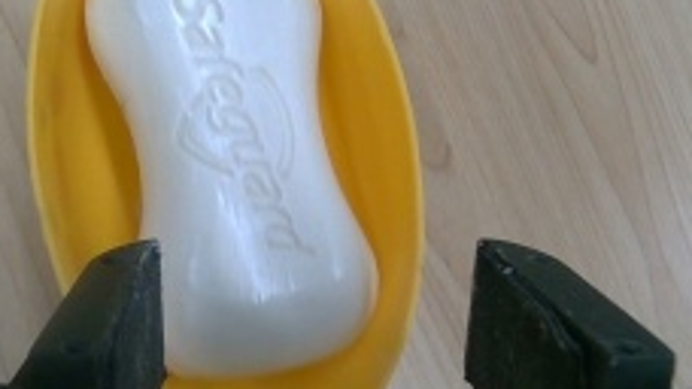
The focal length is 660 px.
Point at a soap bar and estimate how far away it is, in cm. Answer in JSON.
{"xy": [201, 10], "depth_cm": 14.3}
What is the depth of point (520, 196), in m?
0.196
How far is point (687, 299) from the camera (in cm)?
20.0
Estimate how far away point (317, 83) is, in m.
0.153
